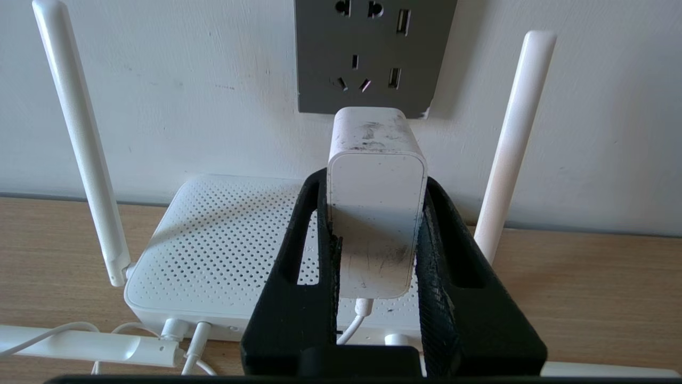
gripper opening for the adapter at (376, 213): 3 cm
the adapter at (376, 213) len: 7 cm
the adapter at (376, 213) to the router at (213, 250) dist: 17 cm
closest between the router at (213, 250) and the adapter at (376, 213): The adapter
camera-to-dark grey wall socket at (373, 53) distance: 21 cm
